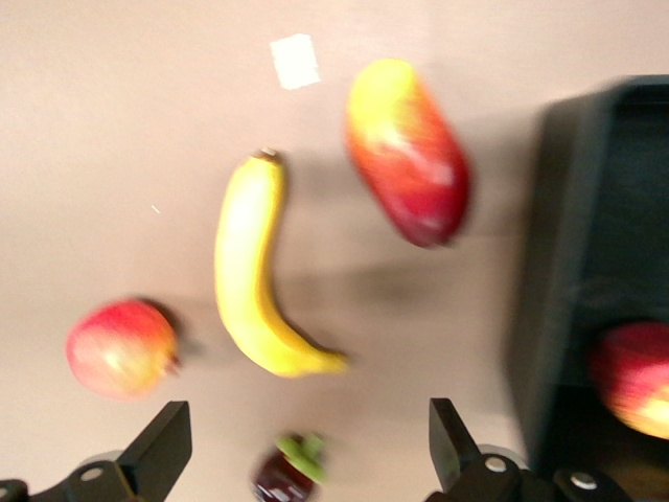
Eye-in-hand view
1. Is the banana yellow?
Yes, it is yellow
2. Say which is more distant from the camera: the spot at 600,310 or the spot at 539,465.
The spot at 600,310.
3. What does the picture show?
A gripper's dark jaws are above a pale surface with a banana, other colourful produce and a dark bin on the right.
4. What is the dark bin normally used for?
Holding or storing things
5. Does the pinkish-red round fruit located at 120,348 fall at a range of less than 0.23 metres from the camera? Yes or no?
No.
